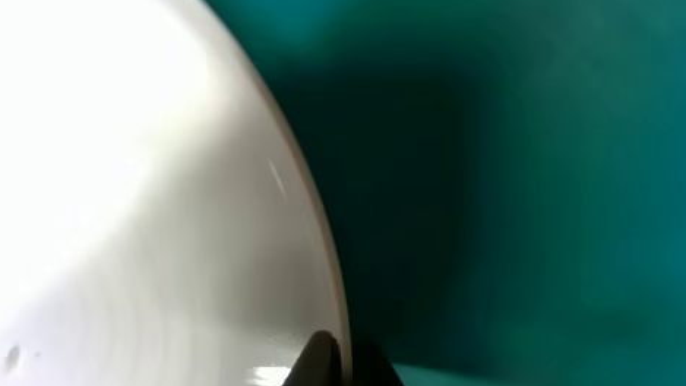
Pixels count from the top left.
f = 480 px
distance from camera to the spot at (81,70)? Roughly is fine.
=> approx. 10 cm
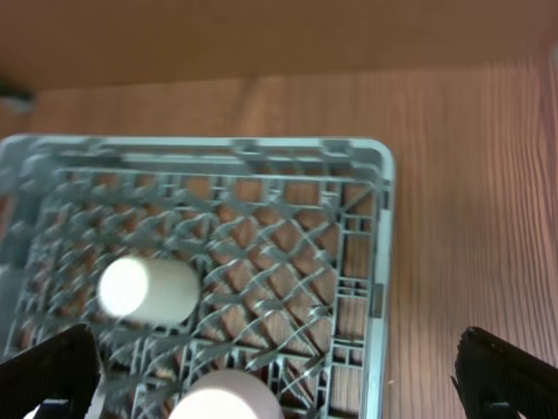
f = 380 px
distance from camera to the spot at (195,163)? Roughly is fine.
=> approx. 46 cm
